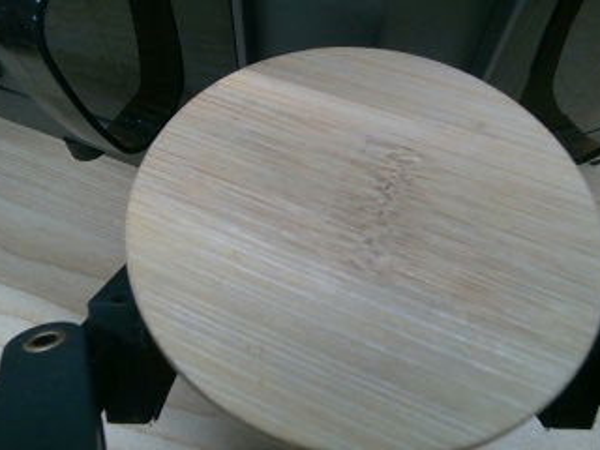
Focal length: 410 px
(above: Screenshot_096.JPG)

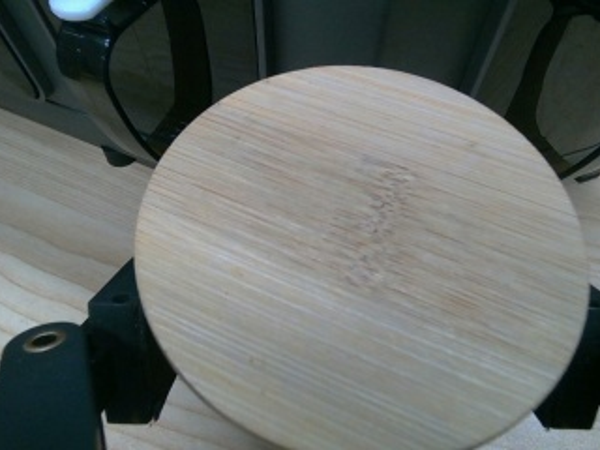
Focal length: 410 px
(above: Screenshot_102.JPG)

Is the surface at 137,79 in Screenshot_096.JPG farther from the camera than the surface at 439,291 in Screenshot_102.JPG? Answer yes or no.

Yes

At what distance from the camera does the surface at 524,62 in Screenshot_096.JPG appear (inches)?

Approximately 4 inches

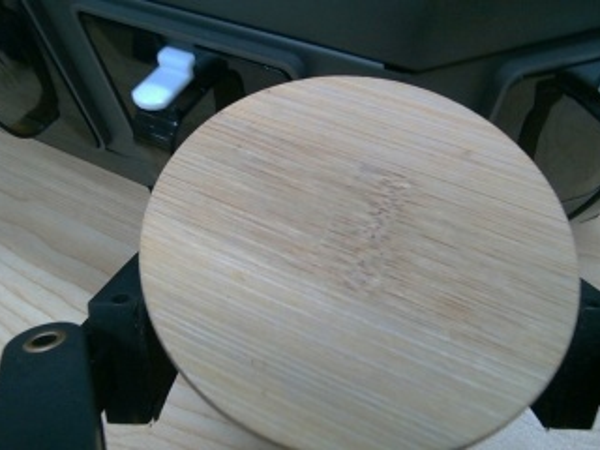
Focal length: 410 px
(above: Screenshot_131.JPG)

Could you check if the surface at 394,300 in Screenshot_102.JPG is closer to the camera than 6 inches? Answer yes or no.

Yes

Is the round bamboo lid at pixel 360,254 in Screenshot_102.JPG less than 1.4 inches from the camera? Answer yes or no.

No

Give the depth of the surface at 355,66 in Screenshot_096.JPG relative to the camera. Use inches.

Approximately 3 inches

